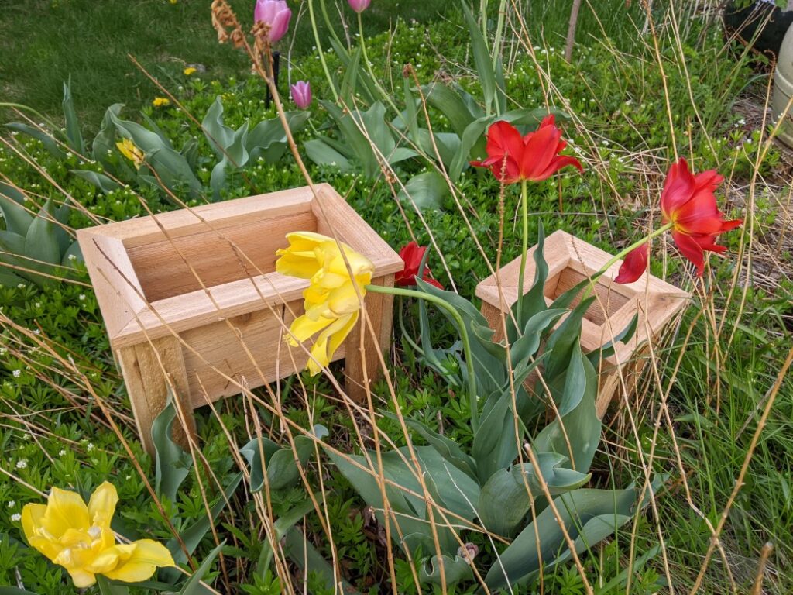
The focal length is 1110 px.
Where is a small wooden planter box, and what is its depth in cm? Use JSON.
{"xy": [223, 296], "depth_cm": 108.8}
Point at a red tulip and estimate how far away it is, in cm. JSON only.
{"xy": [687, 218], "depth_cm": 96.4}
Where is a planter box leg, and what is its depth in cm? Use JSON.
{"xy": [369, 348], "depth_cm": 120.5}
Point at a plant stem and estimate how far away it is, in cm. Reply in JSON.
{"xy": [523, 253], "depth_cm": 101.2}
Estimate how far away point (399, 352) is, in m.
1.35
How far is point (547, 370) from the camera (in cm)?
109.2
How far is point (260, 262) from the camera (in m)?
1.28
